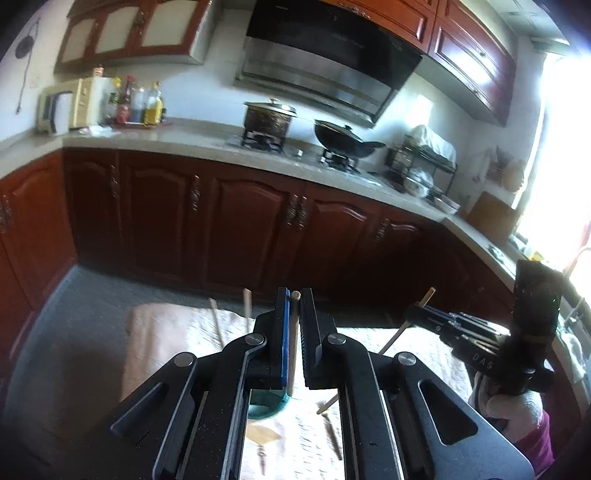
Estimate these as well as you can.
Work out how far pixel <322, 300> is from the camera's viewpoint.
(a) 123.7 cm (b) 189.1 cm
a
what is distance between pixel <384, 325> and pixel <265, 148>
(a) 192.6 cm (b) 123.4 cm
b
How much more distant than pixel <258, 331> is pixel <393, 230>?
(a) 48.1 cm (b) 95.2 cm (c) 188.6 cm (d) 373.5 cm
b
